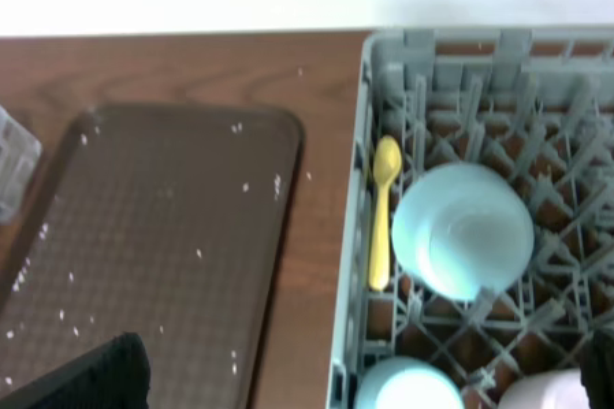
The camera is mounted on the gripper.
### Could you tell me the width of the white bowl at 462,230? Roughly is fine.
Around 11 cm.

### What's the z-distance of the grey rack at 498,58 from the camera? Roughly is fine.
Around 46 cm.

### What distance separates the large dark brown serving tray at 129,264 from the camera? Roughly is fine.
Around 47 cm.

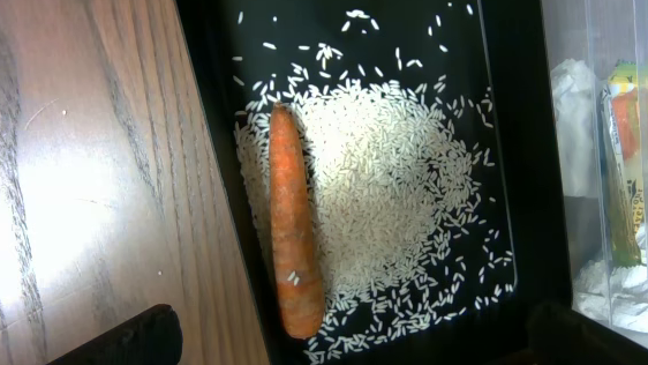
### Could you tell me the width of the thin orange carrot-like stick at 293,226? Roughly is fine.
Around 2 cm.

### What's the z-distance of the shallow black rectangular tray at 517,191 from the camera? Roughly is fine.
Around 25 cm.

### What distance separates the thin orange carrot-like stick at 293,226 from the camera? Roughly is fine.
Around 20 cm.

